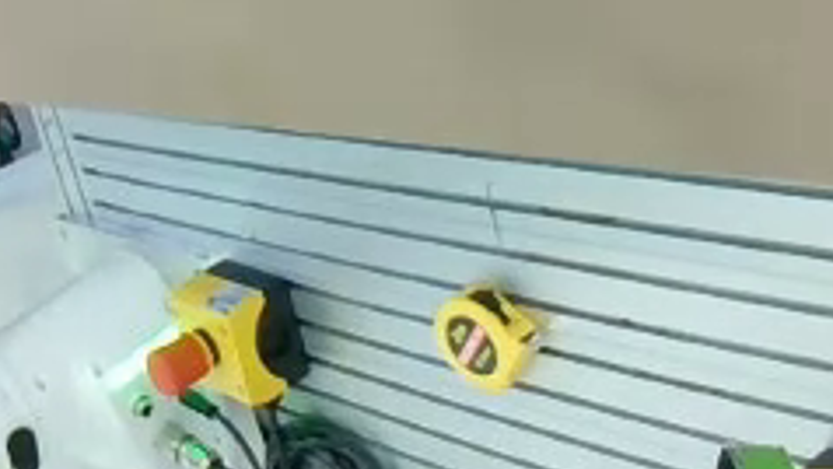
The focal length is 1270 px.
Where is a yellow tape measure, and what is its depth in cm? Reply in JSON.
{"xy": [488, 337], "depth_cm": 70.8}
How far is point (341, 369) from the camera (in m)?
0.880
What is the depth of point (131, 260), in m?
1.003
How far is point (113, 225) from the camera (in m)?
1.048
